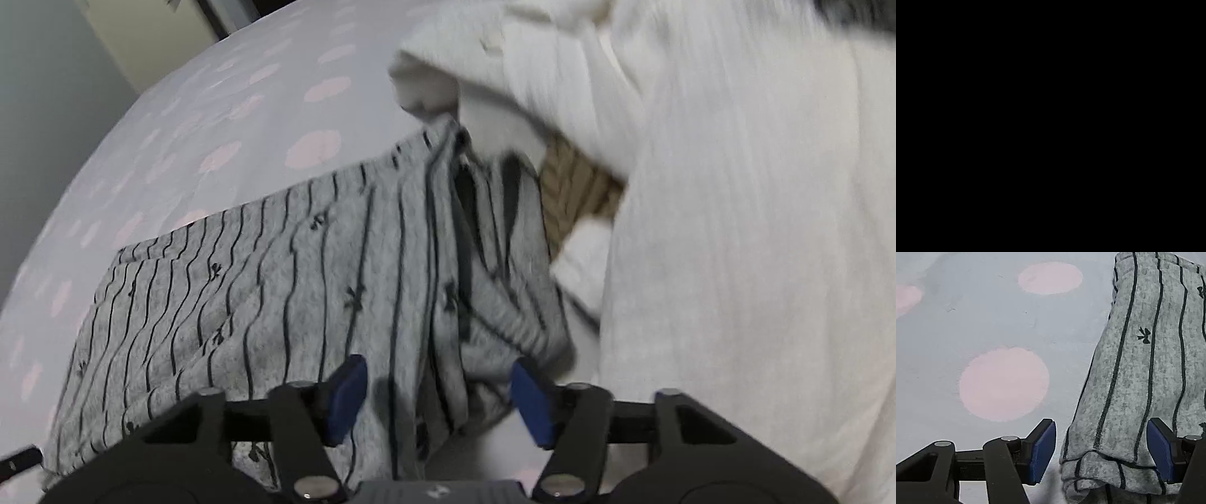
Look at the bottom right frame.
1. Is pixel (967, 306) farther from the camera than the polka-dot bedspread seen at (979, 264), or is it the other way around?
That's the polka-dot bedspread seen at (979, 264).
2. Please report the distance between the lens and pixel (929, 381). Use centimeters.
24.6 centimeters.
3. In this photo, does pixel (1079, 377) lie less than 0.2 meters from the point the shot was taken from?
No
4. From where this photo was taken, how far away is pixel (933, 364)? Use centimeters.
Looks like 25.8 centimeters.
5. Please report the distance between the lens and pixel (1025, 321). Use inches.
I'd say 11.5 inches.
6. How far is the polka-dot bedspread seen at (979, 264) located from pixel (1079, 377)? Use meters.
Approximately 0.206 meters.
